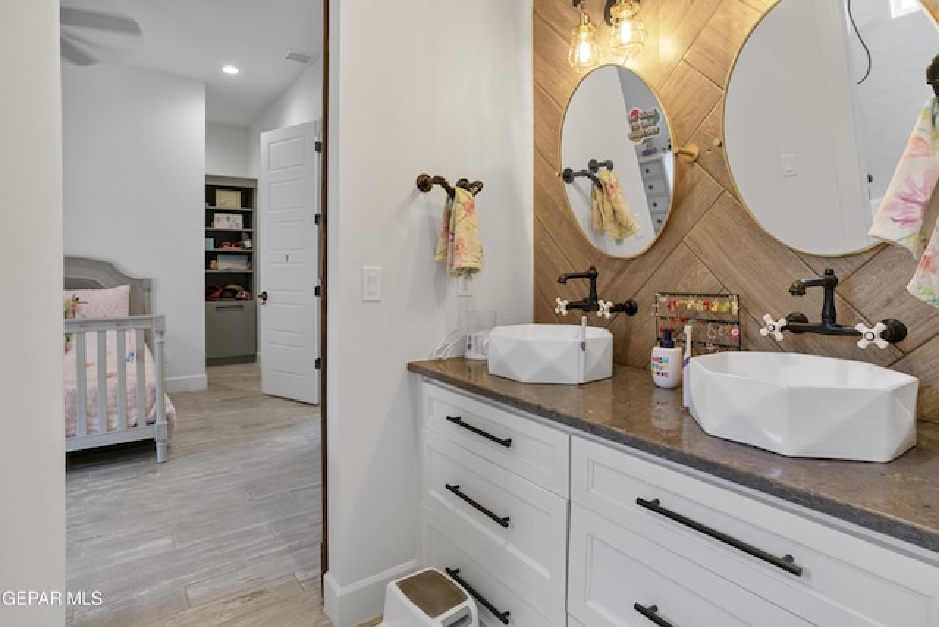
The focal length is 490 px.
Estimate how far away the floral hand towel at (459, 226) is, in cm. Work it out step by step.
Edges: (457, 186), (457, 276)
True span ≈ 32.0 cm
Span in pixels = 276 − 186 = 90 px
Depth = focal length × true span / span in pixels = 490 × 32.0 / 90 = 174.2 cm
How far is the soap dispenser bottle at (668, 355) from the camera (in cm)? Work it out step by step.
Edges: (667, 328), (665, 388)
True span ≈ 17.4 cm
Span in pixels = √((667 − 665)² + (388 − 328)²) = 60 px
Depth = focal length × true span / span in pixels = 490 × 17.4 / 60 = 142.1 cm
